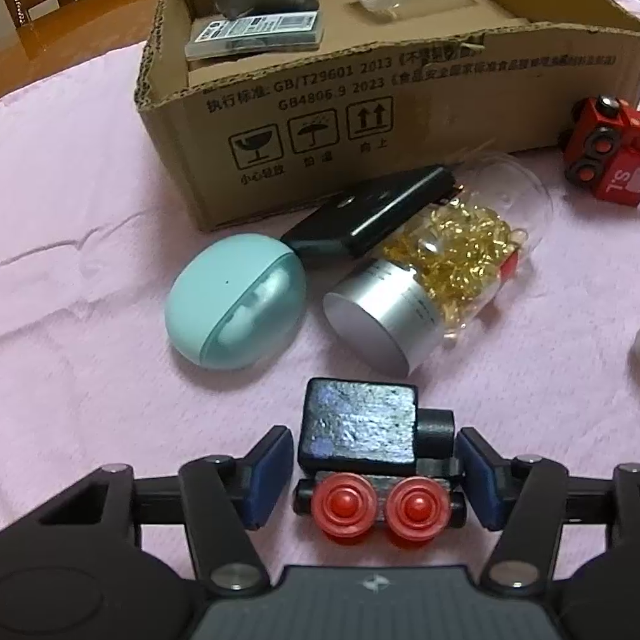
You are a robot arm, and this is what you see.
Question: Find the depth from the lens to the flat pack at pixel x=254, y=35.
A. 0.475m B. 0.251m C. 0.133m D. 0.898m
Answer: B. 0.251m

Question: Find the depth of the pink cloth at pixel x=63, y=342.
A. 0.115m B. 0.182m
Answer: B. 0.182m

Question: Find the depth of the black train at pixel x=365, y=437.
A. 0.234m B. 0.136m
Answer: B. 0.136m

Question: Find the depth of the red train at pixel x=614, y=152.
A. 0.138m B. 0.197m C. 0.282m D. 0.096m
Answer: B. 0.197m

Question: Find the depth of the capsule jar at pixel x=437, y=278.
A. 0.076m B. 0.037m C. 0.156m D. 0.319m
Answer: C. 0.156m

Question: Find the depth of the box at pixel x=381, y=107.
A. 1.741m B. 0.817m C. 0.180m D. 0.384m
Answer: C. 0.180m

